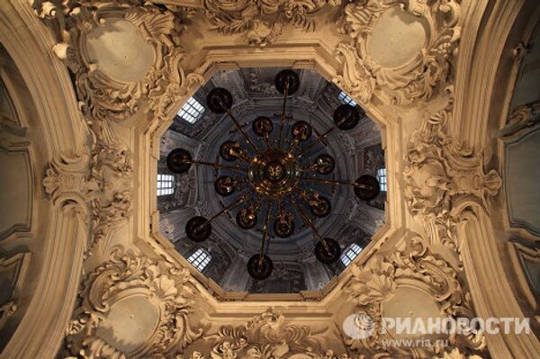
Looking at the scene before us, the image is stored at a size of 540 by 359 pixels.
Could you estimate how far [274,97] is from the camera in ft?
58.1

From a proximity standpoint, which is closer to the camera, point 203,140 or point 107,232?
point 107,232

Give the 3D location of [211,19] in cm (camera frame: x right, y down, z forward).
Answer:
(-120, -330, 973)

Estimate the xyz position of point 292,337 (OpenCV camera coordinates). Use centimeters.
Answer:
(45, 326, 973)

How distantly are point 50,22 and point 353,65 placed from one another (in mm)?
5726

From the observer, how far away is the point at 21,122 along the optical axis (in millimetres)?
7977

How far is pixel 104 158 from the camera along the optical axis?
931 centimetres

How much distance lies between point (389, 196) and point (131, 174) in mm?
5421

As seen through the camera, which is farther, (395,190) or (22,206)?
(395,190)

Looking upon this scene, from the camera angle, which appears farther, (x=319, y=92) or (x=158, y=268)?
(x=319, y=92)

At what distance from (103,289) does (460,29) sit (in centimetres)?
797

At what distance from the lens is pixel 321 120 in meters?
17.4

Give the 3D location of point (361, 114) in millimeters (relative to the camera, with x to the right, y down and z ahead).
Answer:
(3155, -2238, 16328)

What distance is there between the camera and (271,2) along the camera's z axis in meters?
9.30

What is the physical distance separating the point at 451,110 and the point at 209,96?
5.05 m

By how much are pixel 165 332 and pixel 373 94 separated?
649 centimetres

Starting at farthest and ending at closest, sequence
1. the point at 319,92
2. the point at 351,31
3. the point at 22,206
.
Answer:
1. the point at 319,92
2. the point at 351,31
3. the point at 22,206

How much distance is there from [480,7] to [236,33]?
480 cm

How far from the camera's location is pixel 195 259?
17.0 m

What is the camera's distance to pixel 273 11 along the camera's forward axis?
948 cm

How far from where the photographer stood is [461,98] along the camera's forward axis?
8.26m

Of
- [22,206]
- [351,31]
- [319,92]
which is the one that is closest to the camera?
[22,206]

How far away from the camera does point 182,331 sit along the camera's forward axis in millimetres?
9695
